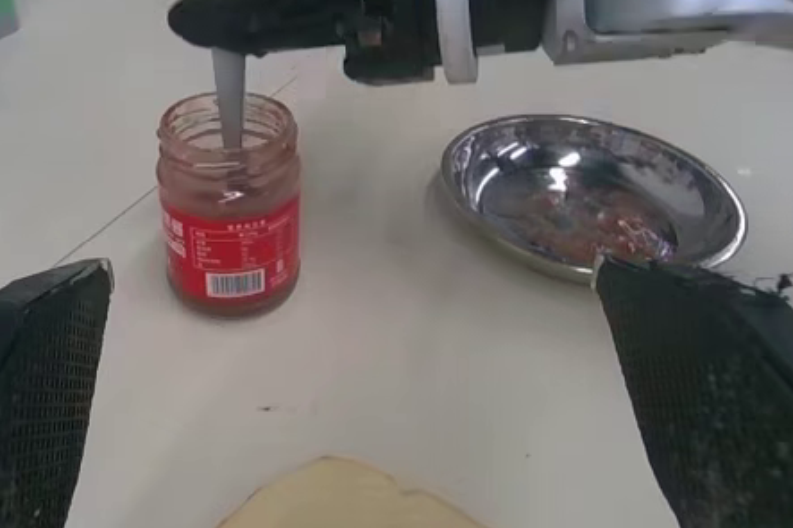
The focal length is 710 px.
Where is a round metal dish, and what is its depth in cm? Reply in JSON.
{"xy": [593, 190], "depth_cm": 36.7}
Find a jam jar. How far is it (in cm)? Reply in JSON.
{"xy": [228, 204], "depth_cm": 26.7}
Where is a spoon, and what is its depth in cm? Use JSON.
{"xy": [228, 97], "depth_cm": 26.7}
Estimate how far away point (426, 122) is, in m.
0.43
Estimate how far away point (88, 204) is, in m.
0.36
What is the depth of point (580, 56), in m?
0.23
